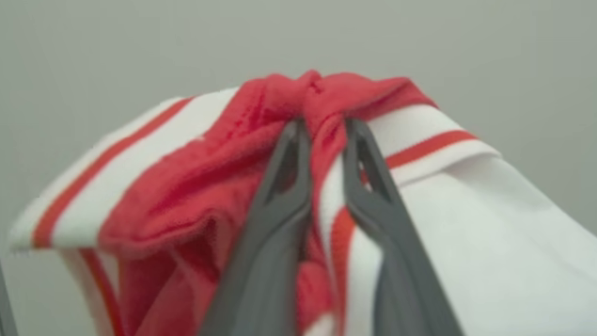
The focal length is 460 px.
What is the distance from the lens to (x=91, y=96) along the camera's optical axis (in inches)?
24.93

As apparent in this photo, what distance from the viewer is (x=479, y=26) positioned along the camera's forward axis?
480 millimetres

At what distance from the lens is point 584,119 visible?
0.484 metres

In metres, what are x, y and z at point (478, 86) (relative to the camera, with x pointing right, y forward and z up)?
(0.204, 0.502, 0.092)

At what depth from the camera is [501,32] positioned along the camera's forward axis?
0.476m

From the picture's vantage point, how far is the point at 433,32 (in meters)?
0.495

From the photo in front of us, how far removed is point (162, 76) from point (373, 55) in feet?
0.895

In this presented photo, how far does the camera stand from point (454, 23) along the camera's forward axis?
1.594ft

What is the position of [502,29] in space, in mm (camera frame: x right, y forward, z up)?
(224, 475, 151)

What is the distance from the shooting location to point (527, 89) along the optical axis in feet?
1.606

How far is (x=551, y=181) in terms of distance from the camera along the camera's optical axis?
516 mm

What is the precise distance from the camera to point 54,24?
2.003ft

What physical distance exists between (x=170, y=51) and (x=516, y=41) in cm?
41.5

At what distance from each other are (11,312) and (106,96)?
0.427 m

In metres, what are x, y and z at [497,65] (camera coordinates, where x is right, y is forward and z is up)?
(0.222, 0.489, 0.113)
